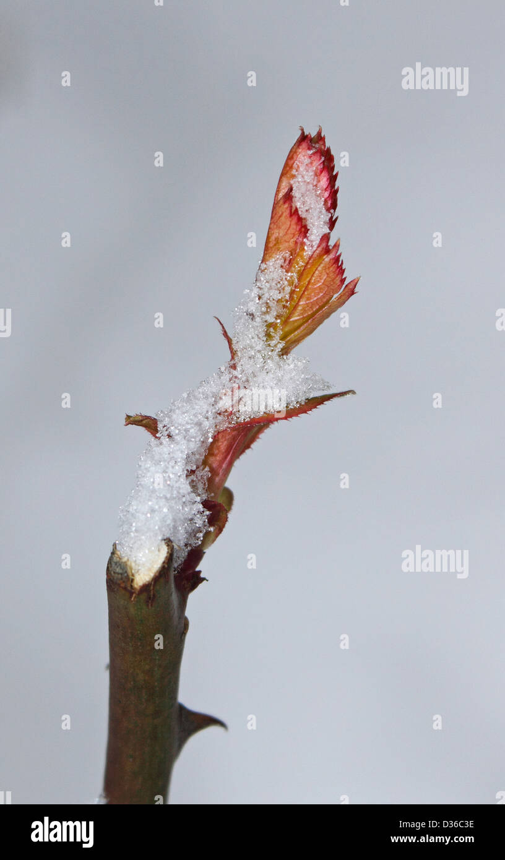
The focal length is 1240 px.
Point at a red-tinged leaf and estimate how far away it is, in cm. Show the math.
Location: (291, 244)
Endpoints: (299, 342), (308, 134)
Size in pixels = √((308 − 299)² + (342 − 134)²) = 208 px
Real size ≈ 2.2 cm
Distance = focal length × real size ÷ size in pixels = 1240 × 2.2 ÷ 208 = 13.1 cm
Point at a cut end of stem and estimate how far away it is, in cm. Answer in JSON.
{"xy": [139, 568], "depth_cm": 13.0}
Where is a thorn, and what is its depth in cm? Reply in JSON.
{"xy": [194, 724], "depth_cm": 15.1}
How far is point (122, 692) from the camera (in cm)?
13.9
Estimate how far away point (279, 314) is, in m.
0.14
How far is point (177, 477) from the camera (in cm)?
13.8
